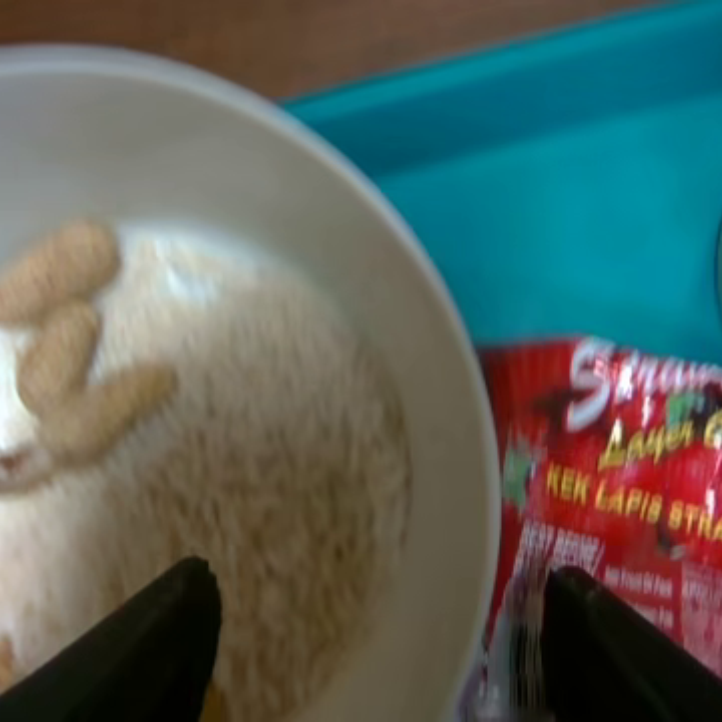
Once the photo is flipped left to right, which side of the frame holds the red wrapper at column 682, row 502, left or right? left
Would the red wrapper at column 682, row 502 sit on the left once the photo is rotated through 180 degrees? yes
